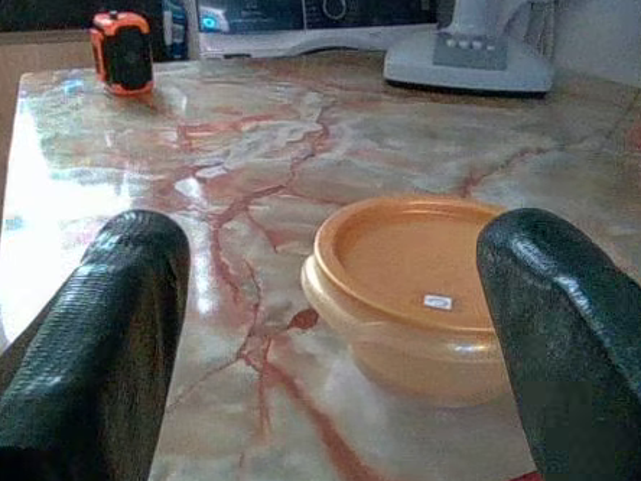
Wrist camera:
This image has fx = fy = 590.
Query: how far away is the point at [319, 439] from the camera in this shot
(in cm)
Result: around 25.0 cm
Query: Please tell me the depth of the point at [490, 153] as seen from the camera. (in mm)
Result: around 572 mm
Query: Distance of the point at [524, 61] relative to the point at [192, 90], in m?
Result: around 0.440 m
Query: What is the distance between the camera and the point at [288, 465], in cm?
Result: around 23.7 cm
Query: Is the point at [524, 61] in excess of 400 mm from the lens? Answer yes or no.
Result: yes
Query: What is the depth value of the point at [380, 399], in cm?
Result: around 27.2 cm
